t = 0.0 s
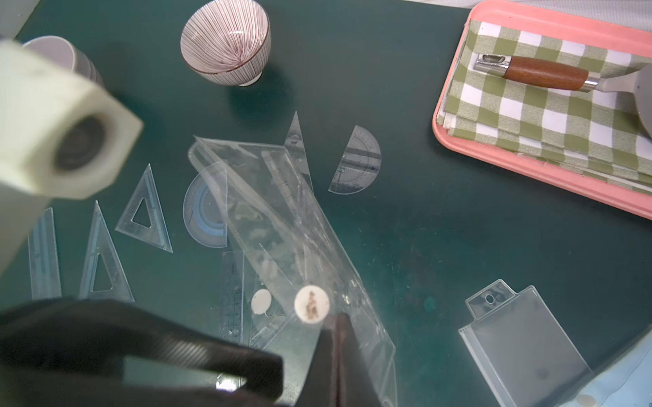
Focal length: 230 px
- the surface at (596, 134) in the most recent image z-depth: 10.3 inches
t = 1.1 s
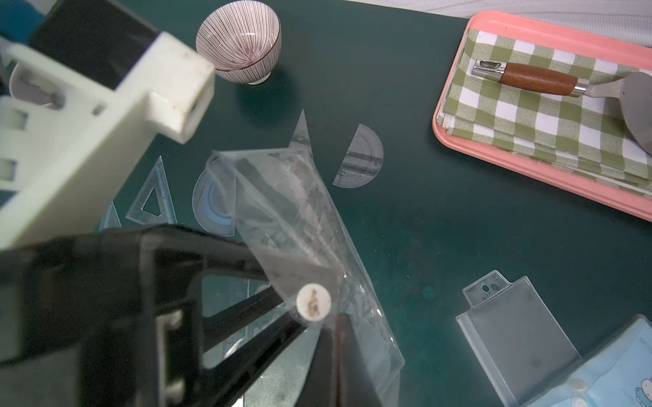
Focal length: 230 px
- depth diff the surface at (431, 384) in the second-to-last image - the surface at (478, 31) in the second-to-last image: -3.4 inches
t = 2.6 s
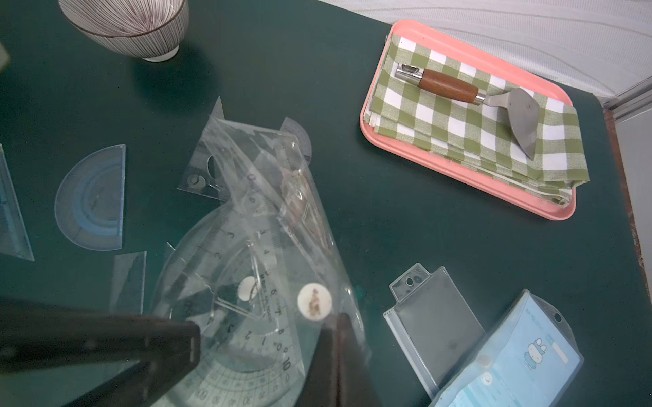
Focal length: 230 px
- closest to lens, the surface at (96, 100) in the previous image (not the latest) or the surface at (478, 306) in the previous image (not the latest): the surface at (96, 100) in the previous image (not the latest)
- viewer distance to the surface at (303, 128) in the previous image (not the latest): 12.6 inches
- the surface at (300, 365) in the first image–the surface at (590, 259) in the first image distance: 12.5 inches
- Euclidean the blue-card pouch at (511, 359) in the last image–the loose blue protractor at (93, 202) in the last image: 18.0 inches
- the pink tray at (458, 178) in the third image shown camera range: 11.6 inches
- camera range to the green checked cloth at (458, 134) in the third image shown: 12.5 inches
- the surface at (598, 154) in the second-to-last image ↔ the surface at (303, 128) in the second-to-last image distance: 14.3 inches
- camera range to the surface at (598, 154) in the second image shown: 10.6 inches
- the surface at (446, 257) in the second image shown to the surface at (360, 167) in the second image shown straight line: 5.6 inches
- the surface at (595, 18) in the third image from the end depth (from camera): 12.2 inches
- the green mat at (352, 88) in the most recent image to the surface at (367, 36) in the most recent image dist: 4.0 inches
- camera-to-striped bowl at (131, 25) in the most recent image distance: 10.5 inches
